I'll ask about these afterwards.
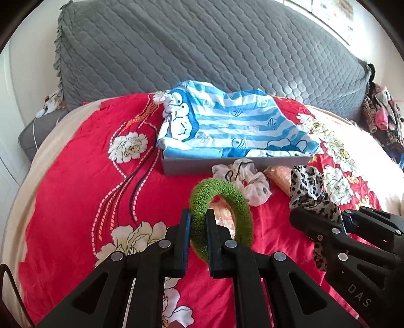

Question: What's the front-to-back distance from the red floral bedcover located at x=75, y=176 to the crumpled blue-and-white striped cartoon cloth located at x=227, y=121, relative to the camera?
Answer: 0.157 meters

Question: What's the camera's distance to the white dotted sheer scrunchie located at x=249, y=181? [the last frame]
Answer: 0.227 meters

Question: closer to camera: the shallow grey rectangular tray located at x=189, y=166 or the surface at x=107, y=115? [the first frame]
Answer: the shallow grey rectangular tray located at x=189, y=166

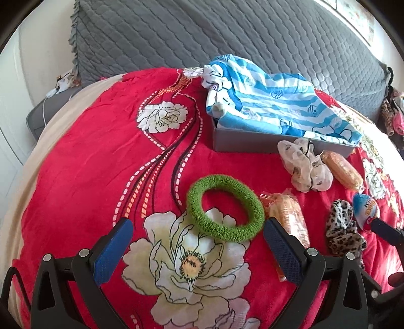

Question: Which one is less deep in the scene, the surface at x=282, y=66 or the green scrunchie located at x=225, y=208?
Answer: the green scrunchie located at x=225, y=208

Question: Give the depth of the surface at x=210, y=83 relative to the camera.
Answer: 0.263 meters

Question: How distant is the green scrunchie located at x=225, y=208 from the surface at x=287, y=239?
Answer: 0.092 meters

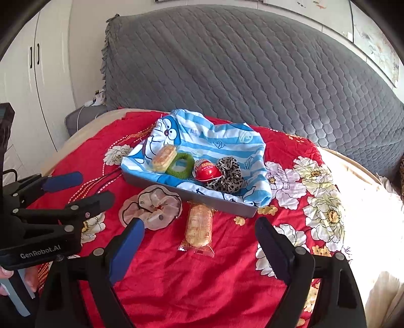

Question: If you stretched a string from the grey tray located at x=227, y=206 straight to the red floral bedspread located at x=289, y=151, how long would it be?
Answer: 0.312 meters

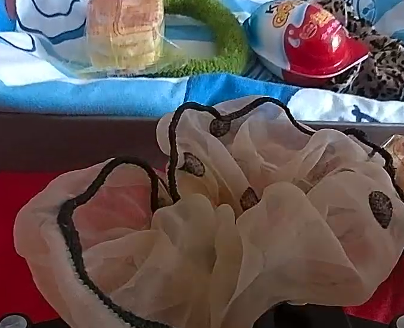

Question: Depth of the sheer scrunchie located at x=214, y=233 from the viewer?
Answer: 0.079 meters

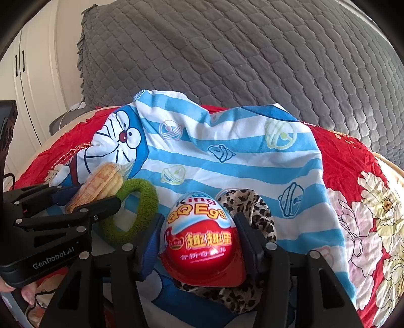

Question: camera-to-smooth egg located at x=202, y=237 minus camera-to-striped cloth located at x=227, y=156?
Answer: -0.127 meters

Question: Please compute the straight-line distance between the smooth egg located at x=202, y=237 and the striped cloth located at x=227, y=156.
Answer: 0.144 meters

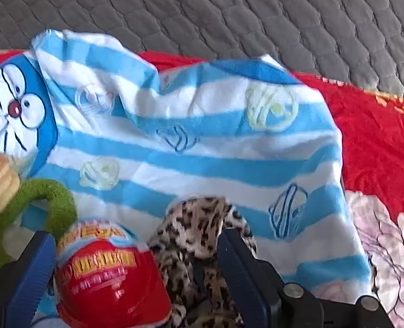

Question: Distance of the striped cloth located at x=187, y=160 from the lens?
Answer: 0.230 meters

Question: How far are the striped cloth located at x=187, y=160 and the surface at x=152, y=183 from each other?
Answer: 0.037 meters

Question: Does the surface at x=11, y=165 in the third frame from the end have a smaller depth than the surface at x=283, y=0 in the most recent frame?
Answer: yes

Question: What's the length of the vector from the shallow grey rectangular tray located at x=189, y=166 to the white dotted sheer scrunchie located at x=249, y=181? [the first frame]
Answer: 0.098 meters

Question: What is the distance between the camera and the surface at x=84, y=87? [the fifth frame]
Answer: 0.493 meters

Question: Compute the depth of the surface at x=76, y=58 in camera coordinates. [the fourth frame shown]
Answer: 0.193 meters

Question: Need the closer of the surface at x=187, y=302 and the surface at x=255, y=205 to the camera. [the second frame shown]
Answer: the surface at x=187, y=302

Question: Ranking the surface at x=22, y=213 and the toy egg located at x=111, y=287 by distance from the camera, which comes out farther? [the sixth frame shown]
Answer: the surface at x=22, y=213

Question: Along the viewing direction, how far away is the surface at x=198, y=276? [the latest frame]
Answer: 0.142 meters

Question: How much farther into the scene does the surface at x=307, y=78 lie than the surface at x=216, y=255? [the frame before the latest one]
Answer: 0.211 meters

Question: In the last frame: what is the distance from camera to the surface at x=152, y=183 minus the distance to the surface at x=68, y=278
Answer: 0.104 meters

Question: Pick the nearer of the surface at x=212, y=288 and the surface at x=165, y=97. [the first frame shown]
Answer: the surface at x=212, y=288

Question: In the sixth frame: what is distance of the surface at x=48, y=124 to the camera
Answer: 0.240 meters

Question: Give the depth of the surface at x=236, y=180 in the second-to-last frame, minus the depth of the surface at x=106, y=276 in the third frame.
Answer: 0.130 meters

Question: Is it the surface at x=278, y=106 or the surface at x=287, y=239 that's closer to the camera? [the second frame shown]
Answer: the surface at x=287, y=239

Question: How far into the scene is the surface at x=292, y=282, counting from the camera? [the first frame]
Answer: 0.049 meters

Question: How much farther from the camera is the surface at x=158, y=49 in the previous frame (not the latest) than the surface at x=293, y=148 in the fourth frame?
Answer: 0.241 meters

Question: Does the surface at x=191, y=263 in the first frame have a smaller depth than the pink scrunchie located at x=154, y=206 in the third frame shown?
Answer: yes

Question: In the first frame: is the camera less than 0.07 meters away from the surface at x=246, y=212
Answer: no

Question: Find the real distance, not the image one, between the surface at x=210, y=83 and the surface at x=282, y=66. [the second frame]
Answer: 0.490 meters

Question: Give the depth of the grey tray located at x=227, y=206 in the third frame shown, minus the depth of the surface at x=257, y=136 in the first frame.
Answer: -0.071 meters

